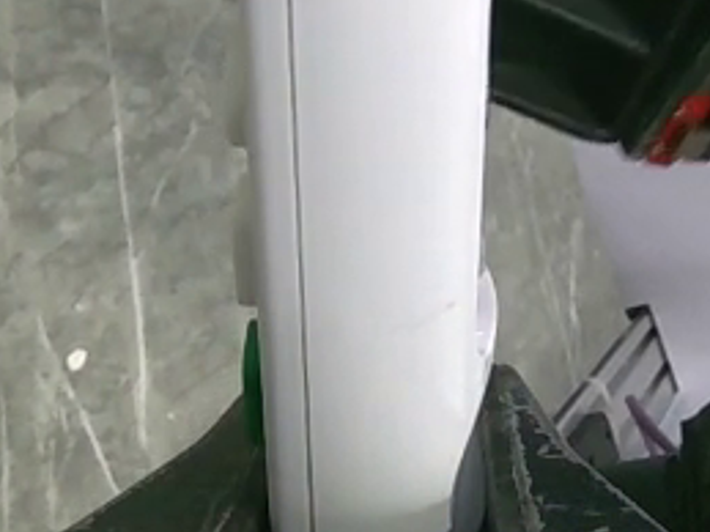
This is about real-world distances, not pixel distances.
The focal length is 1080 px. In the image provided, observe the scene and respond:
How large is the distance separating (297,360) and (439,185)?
0.018 m

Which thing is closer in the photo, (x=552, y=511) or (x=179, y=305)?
(x=552, y=511)

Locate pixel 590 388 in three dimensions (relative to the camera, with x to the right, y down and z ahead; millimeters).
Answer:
(143, 74, 640)

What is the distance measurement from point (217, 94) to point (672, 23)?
215mm

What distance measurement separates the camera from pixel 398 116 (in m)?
0.076

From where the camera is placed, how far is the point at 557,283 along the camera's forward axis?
654mm

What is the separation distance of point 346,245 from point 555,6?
0.492 feet

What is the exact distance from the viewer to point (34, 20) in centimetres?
32.5

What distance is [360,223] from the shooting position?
0.079m

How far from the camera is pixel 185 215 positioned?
0.360 meters

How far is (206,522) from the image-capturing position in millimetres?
90

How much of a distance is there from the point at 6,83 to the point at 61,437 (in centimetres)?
10.0

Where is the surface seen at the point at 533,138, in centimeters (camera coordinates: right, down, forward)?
(11.5, -8.2, 68.4)

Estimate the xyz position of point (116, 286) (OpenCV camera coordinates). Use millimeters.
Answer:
(-70, 6, 323)

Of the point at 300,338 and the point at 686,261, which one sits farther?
the point at 686,261

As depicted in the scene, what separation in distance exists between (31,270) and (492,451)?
0.216m

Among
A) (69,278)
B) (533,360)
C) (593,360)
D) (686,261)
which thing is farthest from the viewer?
(686,261)

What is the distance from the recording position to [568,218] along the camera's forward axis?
0.705m

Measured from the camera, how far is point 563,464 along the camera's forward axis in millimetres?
104

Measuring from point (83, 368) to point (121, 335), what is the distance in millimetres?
19

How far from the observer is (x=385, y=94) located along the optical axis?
0.076 meters

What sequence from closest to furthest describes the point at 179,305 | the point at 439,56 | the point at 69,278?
1. the point at 439,56
2. the point at 69,278
3. the point at 179,305

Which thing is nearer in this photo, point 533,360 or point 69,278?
point 69,278
